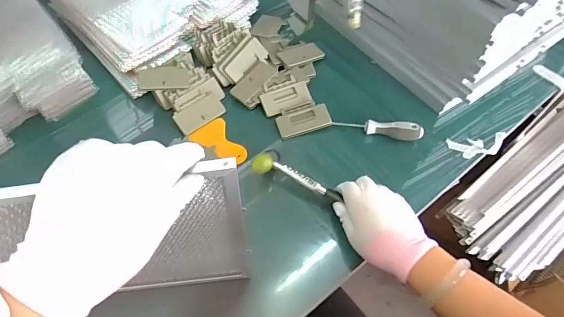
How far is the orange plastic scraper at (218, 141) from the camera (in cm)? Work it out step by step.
Opposite edges: (208, 122), (239, 164)
Physical span ≈ 8.7 cm
Span in the image = √((239 - 208)² + (164 - 122)²) = 52 px
Focal length ≈ 390 px
Depth = focal length × physical span / span in the image = 390 × 8.7 / 52 = 65.2 cm
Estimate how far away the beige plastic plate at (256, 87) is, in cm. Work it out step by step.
Opposite edges: (274, 65), (239, 102)
Physical span ≈ 8.9 cm
Span in the image = √((274 - 239)² + (102 - 65)²) = 51 px
Depth = focal length × physical span / span in the image = 390 × 8.9 / 51 = 68.1 cm
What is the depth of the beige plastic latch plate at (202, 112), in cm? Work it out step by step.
Opposite edges: (177, 126), (220, 100)
Physical span ≈ 8.5 cm
Span in the image = √((220 - 177)² + (126 - 100)²) = 50 px
Depth = focal length × physical span / span in the image = 390 × 8.5 / 50 = 66.3 cm
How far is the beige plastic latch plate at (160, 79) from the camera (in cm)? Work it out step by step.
Opposite edges: (136, 79), (190, 76)
Physical span ≈ 9.0 cm
Span in the image = √((190 - 136)² + (79 - 76)²) = 54 px
Depth = focal length × physical span / span in the image = 390 × 9.0 / 54 = 65.0 cm
